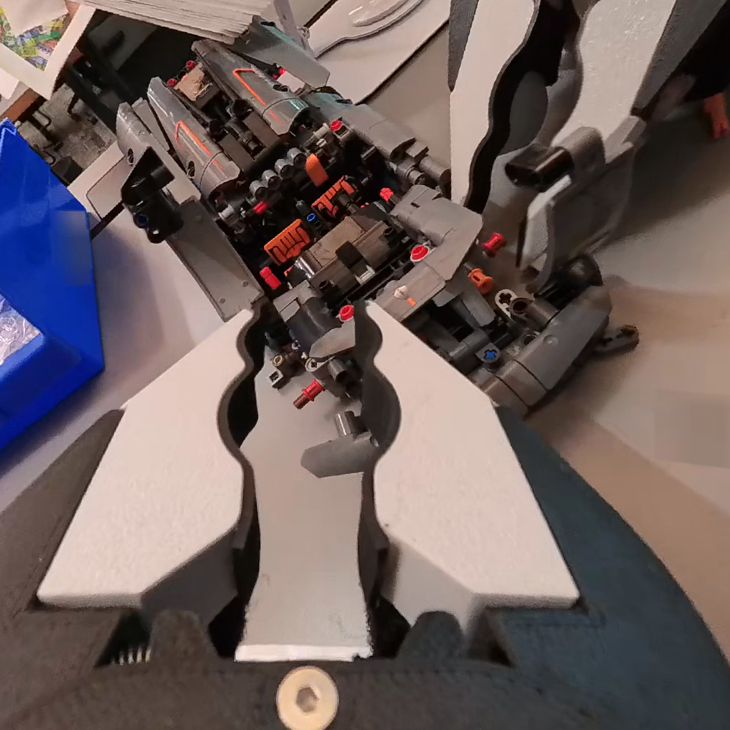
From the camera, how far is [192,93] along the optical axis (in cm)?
26.2

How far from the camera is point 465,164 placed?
0.209 meters

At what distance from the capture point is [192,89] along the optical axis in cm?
26.2

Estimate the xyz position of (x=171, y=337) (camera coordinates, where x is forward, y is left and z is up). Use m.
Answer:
(0.307, 0.128, 0.018)

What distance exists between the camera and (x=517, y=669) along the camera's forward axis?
0.058 metres

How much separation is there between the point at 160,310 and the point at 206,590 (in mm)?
300

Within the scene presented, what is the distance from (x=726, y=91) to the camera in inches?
8.95

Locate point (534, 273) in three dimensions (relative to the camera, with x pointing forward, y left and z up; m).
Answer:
(0.216, -0.069, 0.039)

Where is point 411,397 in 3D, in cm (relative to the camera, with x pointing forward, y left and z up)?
(9.8, -0.8, -0.6)

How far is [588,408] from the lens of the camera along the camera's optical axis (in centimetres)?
18.2

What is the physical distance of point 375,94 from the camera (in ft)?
1.159

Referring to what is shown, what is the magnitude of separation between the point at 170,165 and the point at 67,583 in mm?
254

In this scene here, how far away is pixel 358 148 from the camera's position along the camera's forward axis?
9.98 inches

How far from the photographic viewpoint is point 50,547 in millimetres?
64
